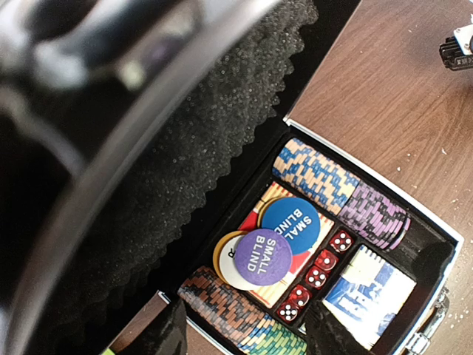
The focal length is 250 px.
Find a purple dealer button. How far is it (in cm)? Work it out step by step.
Position in the image: (263, 254)
Edges: (243, 237), (283, 277)
Size in the image = √((283 − 243)² + (277 − 237)²) = 57 px
Real size ≈ 4.6 cm
Distance from the camera = focal length × real size ÷ size in the image = 250 × 4.6 ÷ 57 = 20.2 cm
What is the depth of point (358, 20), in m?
0.282
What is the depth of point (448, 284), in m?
0.178
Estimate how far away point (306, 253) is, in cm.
19.7
